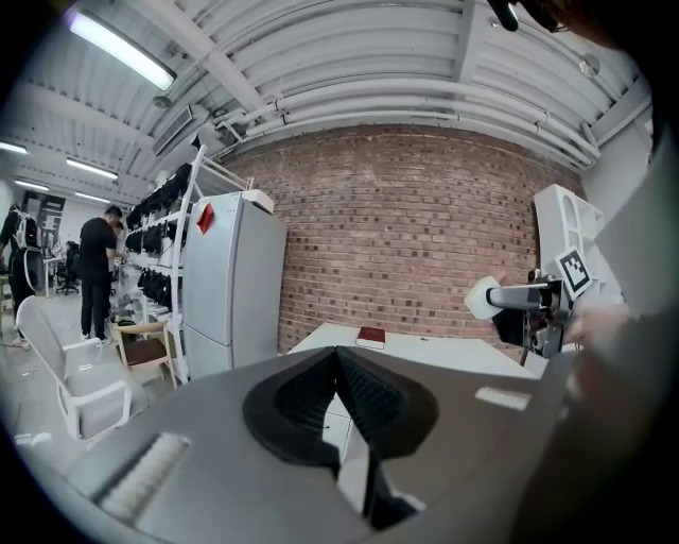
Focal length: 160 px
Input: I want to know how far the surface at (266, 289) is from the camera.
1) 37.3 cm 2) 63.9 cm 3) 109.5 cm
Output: 3
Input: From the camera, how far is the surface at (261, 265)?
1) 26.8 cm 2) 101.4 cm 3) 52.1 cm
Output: 2
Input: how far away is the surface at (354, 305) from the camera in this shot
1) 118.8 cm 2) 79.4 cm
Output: 1
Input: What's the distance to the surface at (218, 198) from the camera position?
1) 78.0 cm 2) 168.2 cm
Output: 1
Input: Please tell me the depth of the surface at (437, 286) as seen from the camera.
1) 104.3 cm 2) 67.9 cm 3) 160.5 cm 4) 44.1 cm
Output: 1
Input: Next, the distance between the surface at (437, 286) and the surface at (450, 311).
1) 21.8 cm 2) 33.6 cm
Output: 1
